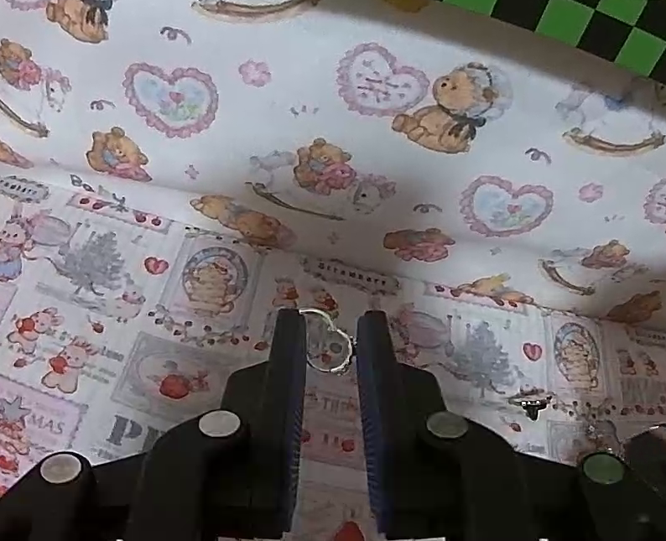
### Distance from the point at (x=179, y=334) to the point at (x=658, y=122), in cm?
~19.6 cm.

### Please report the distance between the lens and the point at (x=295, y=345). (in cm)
~10.6 cm.

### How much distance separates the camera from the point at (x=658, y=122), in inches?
~6.0 in.

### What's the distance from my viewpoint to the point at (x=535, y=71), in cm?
~14.5 cm.

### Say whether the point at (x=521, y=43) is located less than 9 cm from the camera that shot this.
No.

